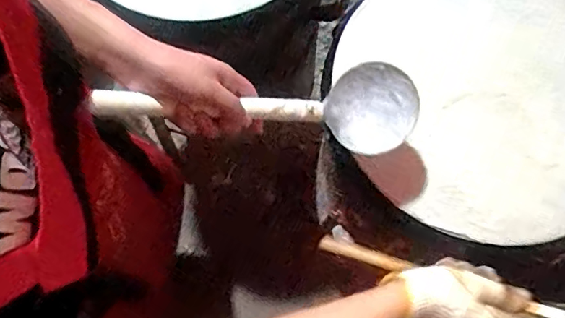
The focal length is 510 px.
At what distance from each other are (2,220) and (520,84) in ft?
1.908

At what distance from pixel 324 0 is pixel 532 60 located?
328 mm

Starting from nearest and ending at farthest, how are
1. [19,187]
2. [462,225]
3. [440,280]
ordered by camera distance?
[19,187] → [440,280] → [462,225]

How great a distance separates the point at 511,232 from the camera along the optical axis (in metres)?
0.579

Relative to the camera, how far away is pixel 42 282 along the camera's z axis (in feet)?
1.039

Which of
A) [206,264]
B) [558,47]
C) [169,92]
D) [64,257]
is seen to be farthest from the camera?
[206,264]

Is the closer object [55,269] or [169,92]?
[55,269]

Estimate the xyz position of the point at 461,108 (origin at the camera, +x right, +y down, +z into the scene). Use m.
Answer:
(0.216, -0.061, 0.617)

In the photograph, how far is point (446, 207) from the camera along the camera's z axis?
0.591 meters

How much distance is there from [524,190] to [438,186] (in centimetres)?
10.1

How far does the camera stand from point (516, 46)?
64.3cm

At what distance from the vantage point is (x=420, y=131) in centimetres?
60.5

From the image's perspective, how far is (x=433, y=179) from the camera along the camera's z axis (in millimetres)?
598

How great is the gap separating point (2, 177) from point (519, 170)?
1.781 ft

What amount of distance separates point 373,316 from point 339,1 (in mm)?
513

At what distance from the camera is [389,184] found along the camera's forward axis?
595mm

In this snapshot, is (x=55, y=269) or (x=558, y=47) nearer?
(x=55, y=269)

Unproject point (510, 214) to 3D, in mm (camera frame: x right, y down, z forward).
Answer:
(262, 63, 588)

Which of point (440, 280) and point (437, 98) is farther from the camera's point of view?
point (437, 98)

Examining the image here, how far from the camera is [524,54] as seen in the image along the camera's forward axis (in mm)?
643

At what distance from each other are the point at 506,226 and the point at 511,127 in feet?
0.406

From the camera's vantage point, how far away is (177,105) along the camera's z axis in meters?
0.454

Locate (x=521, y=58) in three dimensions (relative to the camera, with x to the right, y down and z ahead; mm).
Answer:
(299, -126, 641)
